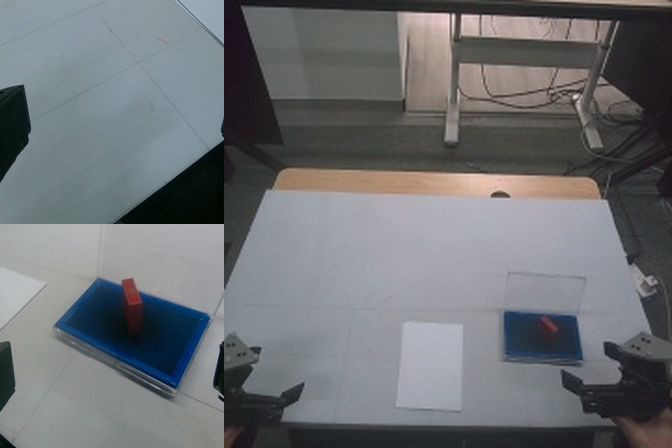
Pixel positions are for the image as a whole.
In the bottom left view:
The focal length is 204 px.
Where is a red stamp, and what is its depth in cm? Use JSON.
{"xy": [132, 306], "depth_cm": 16.4}
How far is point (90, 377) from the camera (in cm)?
19.6
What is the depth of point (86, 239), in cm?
33.7
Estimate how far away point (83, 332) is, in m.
0.21
